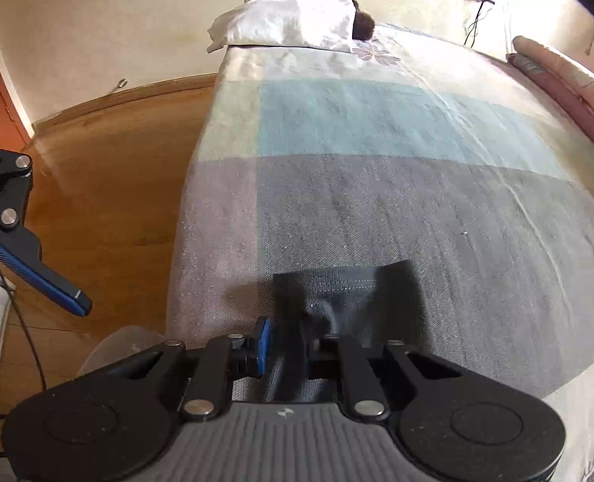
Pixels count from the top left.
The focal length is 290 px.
Camera distance of pixel <110, 146>?
[A] 1.006m [B] 3.150m [C] 5.574m [D] 1.780m
[A] 1.006m
Camera distance of pixel <222, 326>?
[A] 0.783m [B] 0.074m [C] 0.162m [D] 0.356m
[C] 0.162m
Camera distance of pixel <166, 138>?
[A] 4.462m [B] 0.487m [C] 2.132m [D] 1.018m
[D] 1.018m
Camera distance of pixel <513, 286>?
[A] 0.179m [B] 0.117m
[A] 0.179m
Camera distance of pixel <397, 80>?
[A] 0.786m [B] 1.680m [C] 0.368m
[C] 0.368m
Camera distance of pixel <87, 239>?
[A] 0.525m [B] 0.749m [C] 1.069m
[B] 0.749m
Determine whether pixel <76, 119> is located at a distance greater than 0.7m from the camera.
[A] No [B] Yes
[B] Yes
